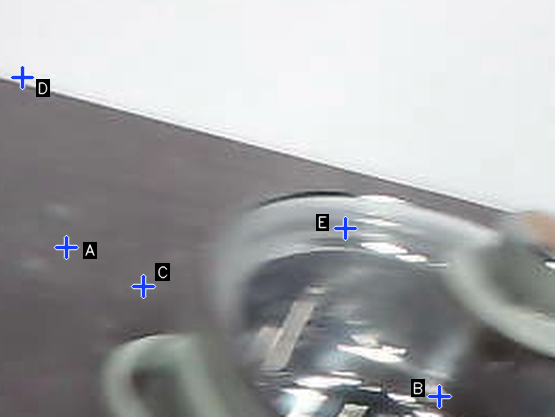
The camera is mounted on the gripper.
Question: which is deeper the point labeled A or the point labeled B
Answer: the point labeled A

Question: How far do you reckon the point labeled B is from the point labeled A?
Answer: 26.1cm

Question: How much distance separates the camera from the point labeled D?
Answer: 80.5cm

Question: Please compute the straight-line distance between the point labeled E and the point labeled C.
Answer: 19.7cm

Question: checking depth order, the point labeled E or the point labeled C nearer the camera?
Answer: the point labeled E

